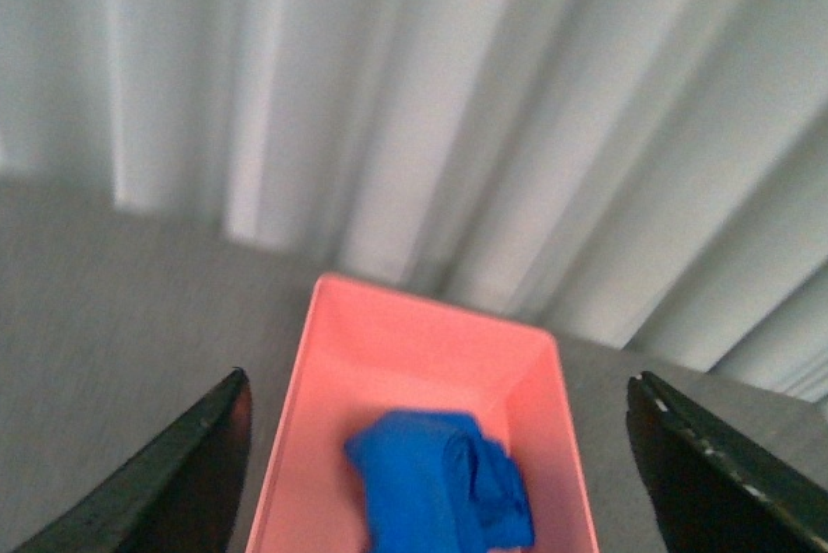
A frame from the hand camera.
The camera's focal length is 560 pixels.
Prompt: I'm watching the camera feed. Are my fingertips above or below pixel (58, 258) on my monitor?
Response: below

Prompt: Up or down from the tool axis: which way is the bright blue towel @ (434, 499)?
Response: down

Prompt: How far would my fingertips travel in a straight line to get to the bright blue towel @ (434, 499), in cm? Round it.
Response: 35

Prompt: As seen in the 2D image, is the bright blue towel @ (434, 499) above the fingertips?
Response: no

